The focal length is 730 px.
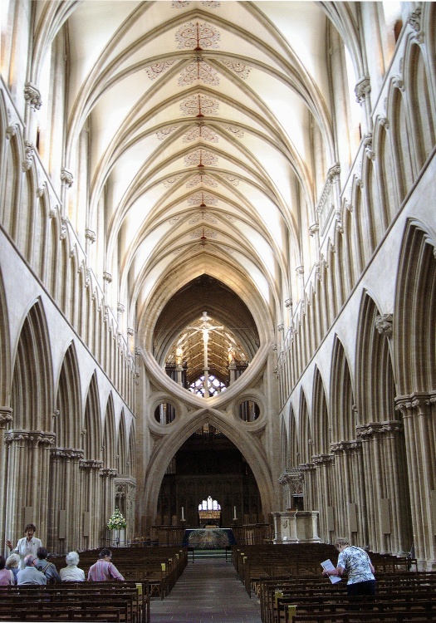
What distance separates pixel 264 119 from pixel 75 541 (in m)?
16.5

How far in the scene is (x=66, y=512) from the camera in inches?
901

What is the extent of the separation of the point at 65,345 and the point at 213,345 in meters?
33.7

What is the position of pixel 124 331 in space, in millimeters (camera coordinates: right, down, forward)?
(-4601, 957, 35781)

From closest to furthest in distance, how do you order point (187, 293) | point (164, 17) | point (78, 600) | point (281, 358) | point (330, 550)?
point (78, 600)
point (330, 550)
point (164, 17)
point (281, 358)
point (187, 293)

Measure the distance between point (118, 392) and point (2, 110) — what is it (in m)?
19.4

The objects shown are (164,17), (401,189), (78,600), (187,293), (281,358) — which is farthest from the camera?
(187,293)

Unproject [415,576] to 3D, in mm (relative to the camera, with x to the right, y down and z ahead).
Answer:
(3036, 4063, 11211)

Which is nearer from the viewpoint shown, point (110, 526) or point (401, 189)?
point (401, 189)

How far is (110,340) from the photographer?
31516 millimetres

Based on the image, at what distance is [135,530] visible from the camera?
38.1 metres

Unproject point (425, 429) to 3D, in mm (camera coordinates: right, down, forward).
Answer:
(4239, 2399, 14898)

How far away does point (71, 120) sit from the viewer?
73.7ft

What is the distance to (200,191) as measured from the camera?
36125 millimetres

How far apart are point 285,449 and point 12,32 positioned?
1065 inches

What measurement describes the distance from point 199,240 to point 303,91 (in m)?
18.3

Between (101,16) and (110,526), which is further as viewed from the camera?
(110,526)

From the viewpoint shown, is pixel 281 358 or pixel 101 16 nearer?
pixel 101 16

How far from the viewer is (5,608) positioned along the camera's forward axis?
761 centimetres

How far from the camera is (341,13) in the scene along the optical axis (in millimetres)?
18750

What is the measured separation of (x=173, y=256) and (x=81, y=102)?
19.0 meters

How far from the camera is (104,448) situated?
30234 mm

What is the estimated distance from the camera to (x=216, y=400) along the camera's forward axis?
41.1m
